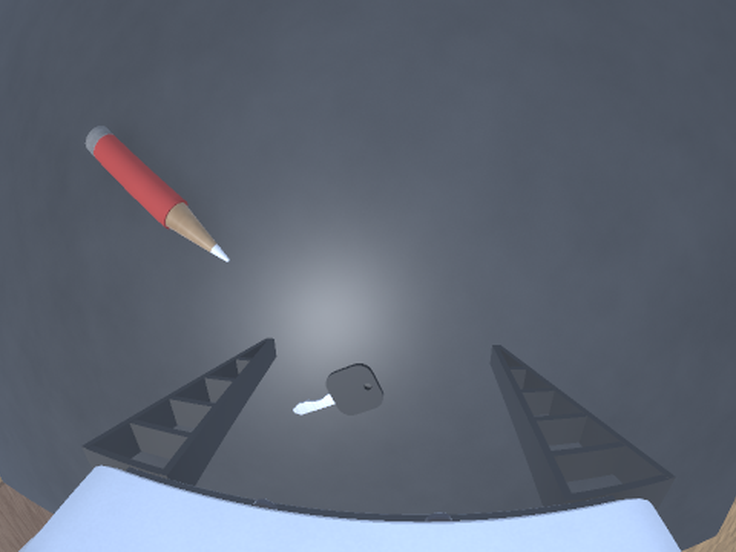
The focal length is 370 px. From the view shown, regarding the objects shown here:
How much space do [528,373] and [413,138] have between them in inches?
4.48

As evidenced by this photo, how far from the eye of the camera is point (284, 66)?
0.544 feet

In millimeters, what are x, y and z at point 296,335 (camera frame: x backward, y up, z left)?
(-189, -30, 37)

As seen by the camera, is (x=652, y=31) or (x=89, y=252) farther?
(x=89, y=252)

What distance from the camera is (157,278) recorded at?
0.20 meters

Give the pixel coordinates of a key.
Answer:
(347,391)

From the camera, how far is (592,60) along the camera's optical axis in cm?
14.1

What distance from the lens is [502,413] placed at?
0.18 metres

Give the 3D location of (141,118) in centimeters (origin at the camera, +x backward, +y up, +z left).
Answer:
(-18.3, 9.3, 13.9)

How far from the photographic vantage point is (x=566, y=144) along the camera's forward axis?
152mm

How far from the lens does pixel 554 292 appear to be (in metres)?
0.17

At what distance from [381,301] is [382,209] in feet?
0.14

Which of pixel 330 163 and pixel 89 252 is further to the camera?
pixel 89 252

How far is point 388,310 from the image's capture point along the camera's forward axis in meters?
0.18

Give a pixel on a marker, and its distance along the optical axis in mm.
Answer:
(149, 189), 170 mm

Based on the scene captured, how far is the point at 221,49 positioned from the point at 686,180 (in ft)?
0.87

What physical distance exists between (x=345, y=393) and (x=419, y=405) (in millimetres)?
39

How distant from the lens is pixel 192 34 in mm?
169
